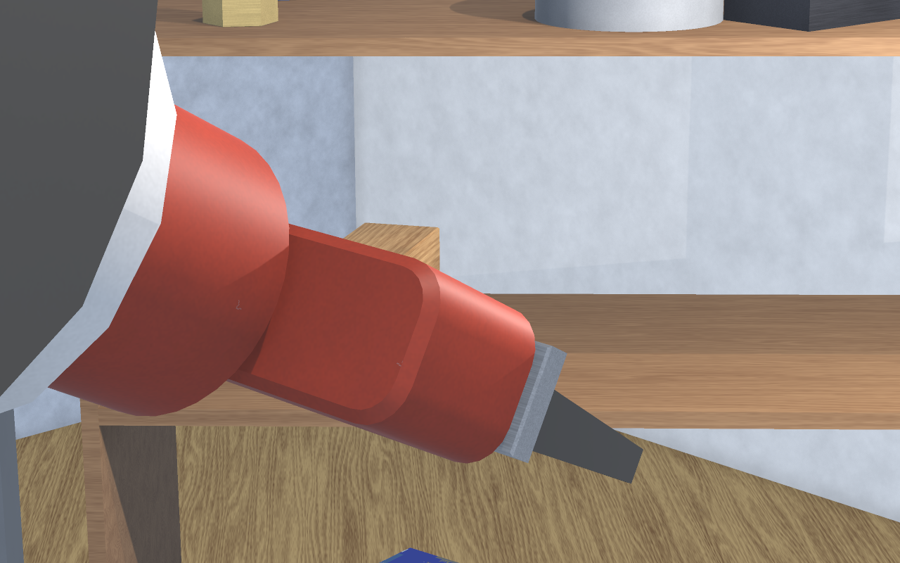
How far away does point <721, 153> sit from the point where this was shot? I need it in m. 3.46 m
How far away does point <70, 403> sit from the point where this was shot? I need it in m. 3.81 m
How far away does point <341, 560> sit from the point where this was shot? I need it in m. 3.18 m
